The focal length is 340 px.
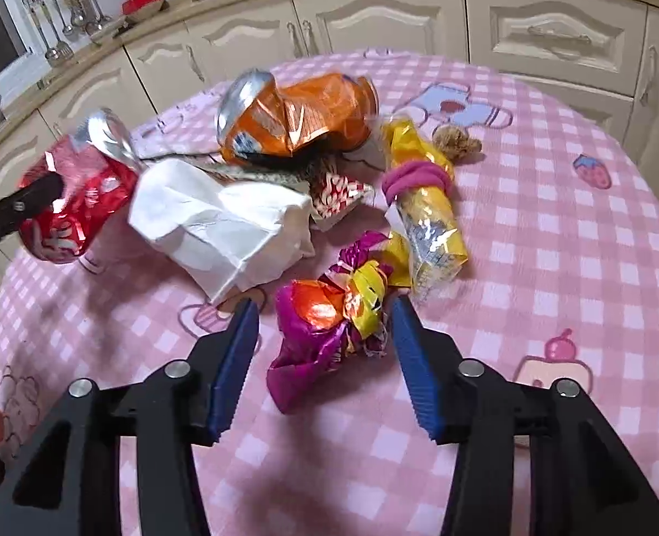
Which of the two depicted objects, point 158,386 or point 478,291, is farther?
point 478,291

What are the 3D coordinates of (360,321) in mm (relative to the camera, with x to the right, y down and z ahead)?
(11, 19, 118)

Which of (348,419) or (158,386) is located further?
(348,419)

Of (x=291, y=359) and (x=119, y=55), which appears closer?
(x=291, y=359)

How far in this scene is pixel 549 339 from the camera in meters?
0.119

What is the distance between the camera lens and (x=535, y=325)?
0.406 ft

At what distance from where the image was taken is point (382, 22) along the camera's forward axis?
1.936ft

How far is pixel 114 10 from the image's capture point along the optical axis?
1176 millimetres

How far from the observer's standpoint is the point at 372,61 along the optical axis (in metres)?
0.305

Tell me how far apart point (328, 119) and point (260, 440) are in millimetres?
160

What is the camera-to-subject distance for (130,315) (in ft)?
0.583

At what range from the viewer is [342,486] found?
107 millimetres

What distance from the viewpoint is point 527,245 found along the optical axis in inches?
5.78

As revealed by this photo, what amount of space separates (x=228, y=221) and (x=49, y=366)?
6.82 inches

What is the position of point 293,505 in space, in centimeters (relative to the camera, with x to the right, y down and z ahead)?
(-1.3, 9.1, 10.6)

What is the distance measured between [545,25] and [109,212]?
2.459 ft

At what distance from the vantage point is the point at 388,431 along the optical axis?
11.7cm

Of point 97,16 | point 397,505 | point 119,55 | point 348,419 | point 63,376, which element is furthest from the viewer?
point 97,16

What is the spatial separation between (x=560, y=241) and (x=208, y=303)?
18.3 cm

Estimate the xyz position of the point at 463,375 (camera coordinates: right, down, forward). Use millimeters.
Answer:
(33, 28, 77)

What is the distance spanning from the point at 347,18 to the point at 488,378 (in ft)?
2.592

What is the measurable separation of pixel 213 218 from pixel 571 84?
756 mm

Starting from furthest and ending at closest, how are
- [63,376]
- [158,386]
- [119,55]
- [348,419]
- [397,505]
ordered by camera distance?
[119,55] → [63,376] → [348,419] → [397,505] → [158,386]
